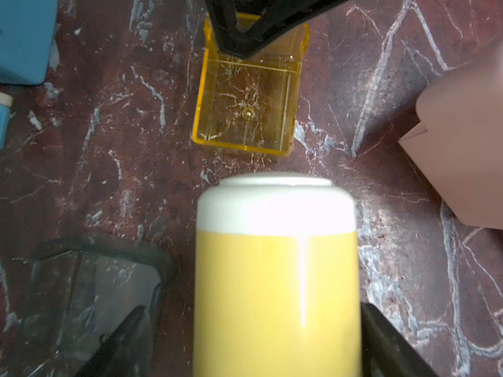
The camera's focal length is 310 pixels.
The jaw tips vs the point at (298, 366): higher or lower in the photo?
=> Higher
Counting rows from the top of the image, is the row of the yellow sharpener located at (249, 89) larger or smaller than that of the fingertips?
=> Smaller
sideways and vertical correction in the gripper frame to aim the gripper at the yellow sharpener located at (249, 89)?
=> 0.002 m left and 0.037 m up
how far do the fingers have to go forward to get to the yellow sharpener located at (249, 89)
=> Roughly 0.100 m
